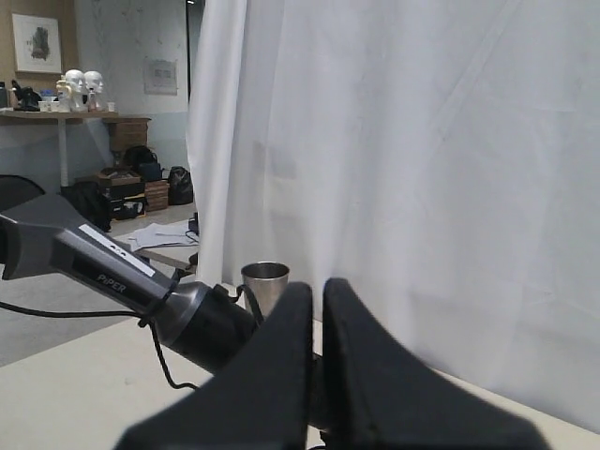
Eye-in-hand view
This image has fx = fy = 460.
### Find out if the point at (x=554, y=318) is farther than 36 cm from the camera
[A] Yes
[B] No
[A] Yes

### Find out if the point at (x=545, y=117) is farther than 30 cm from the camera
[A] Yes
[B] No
[A] Yes

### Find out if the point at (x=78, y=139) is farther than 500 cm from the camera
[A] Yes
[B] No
[B] No

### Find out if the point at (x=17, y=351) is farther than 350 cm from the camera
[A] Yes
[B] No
[B] No

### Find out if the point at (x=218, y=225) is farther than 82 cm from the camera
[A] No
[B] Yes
[B] Yes

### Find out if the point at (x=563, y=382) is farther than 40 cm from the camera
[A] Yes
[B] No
[A] Yes

